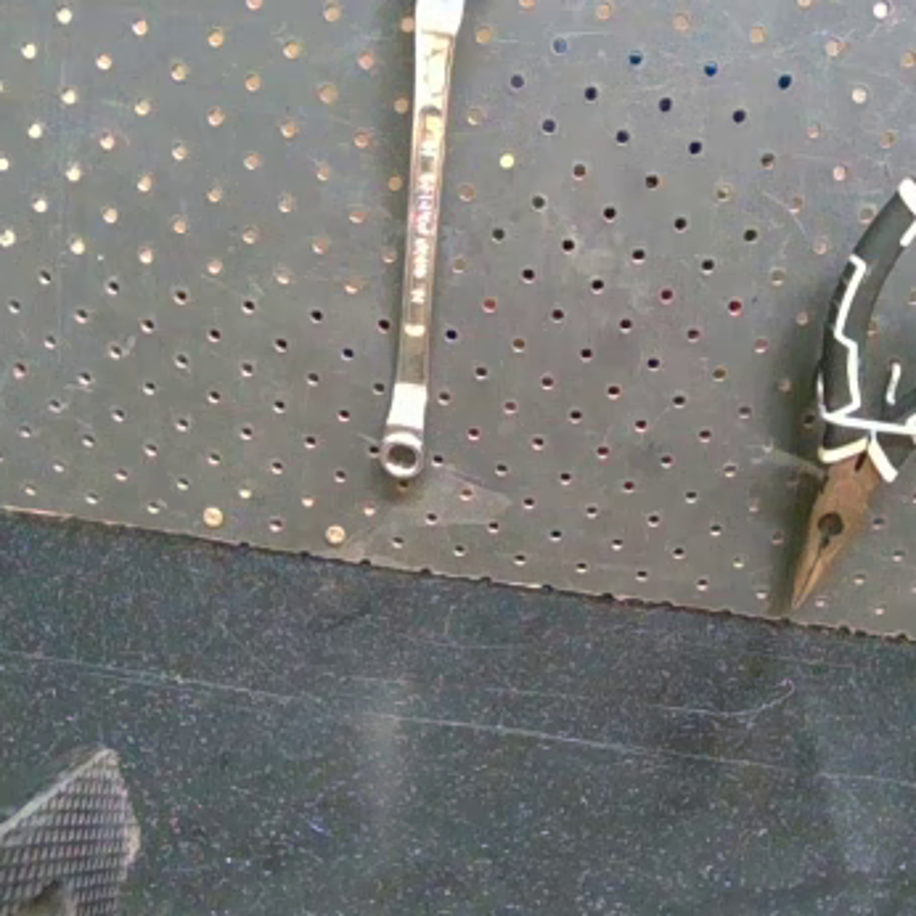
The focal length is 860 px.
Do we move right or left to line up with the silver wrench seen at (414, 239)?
Left.

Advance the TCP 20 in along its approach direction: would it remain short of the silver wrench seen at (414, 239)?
No.

